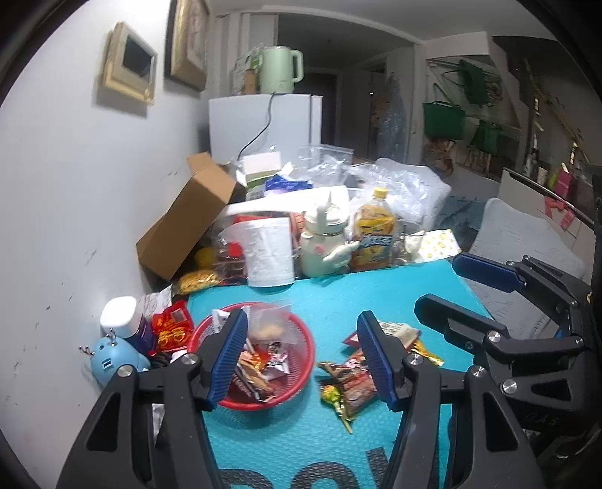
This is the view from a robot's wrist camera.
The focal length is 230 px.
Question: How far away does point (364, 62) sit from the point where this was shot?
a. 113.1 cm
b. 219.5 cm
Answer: b

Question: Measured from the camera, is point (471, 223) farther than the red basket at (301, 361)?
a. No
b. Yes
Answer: b

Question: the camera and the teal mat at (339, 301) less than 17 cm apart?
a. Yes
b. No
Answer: b

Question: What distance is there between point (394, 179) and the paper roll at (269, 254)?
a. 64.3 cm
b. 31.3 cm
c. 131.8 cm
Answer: a

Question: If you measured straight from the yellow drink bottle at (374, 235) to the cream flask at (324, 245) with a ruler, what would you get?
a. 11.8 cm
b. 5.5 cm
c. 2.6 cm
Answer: a

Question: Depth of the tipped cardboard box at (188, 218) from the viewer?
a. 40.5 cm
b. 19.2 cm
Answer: a

